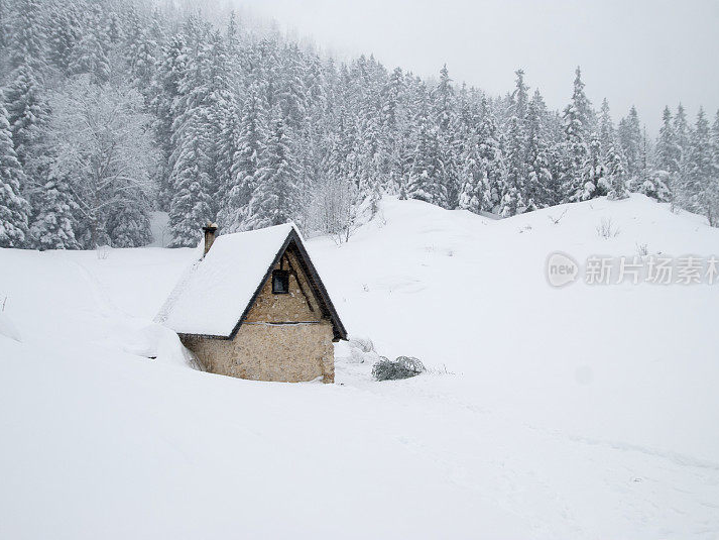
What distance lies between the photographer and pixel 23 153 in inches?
1502

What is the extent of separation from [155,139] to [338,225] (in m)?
23.5

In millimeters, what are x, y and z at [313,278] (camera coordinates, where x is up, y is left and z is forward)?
(-269, 1521, 14501)

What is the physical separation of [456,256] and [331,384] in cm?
1712

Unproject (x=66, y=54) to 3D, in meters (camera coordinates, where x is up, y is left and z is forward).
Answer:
(25.24, 34.34, 52.37)

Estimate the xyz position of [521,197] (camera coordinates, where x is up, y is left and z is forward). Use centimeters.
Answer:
(785, -1758, 4752)

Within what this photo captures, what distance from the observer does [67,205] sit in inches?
1426

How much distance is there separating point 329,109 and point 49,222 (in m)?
42.7

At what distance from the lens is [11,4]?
177 ft

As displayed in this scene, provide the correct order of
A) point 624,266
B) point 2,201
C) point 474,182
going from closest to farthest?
point 624,266
point 2,201
point 474,182

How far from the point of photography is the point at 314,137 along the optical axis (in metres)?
62.4

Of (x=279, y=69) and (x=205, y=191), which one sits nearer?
(x=205, y=191)

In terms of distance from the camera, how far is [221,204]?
42.6 meters

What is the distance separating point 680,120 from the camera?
65.0 m

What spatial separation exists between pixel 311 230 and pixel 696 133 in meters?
51.4

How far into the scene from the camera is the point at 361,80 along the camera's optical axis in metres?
68.6

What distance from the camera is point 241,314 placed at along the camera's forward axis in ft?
41.8

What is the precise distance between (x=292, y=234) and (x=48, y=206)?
31711 mm

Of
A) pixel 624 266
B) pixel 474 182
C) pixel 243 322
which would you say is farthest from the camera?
pixel 474 182

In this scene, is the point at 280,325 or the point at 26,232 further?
the point at 26,232

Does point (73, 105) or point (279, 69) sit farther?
point (279, 69)

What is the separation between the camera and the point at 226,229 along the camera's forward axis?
4065 cm

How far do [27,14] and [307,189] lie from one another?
123 ft
